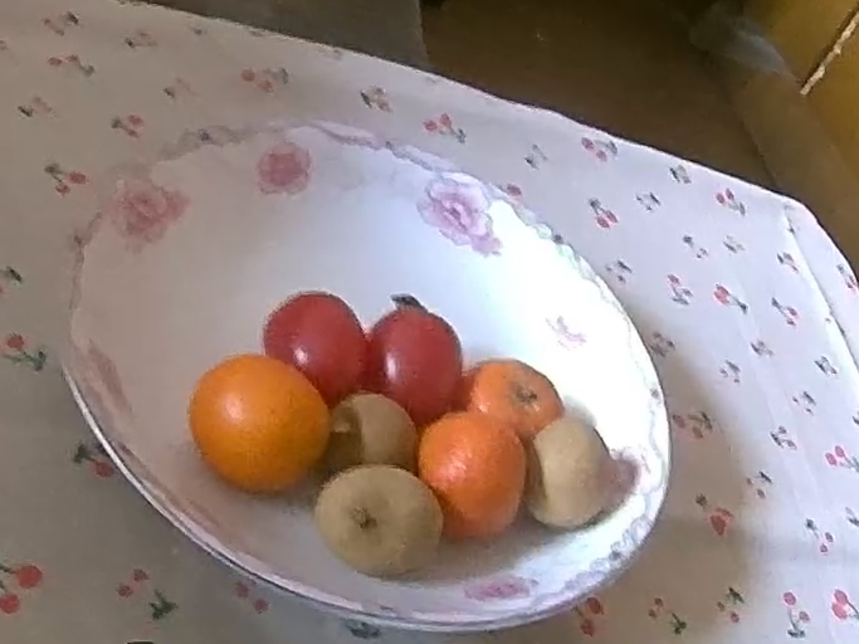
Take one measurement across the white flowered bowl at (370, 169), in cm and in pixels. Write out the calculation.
Real size ≈ 17.8 cm
Edges: (83, 254), (662, 506)
Apparent size = √((662 - 83)² + (506 - 254)²) = 631 px
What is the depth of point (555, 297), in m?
0.316
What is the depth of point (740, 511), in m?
0.317
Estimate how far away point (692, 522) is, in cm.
30.7
